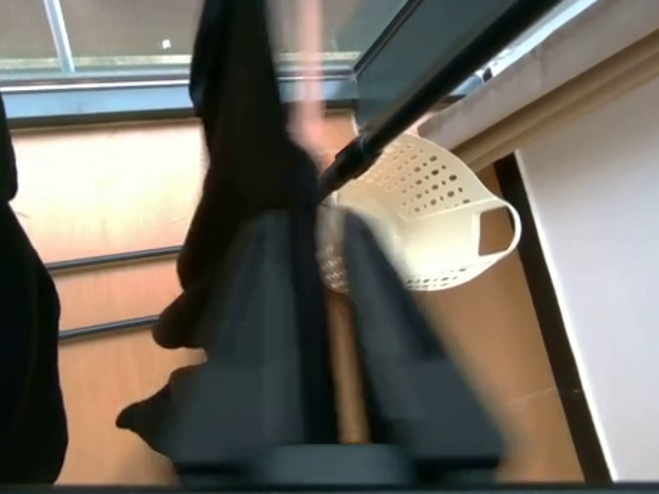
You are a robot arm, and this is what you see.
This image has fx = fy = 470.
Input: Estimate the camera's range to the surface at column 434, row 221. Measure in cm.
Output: 127.9 centimeters.
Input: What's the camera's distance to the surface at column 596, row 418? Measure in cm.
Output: 143.6 centimeters.
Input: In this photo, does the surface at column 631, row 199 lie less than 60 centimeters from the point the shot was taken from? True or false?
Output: False.
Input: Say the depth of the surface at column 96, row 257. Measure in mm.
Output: 1086 millimeters.
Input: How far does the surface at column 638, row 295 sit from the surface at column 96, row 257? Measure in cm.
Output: 138.7 centimeters.
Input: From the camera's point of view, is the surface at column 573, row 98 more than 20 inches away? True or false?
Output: True.
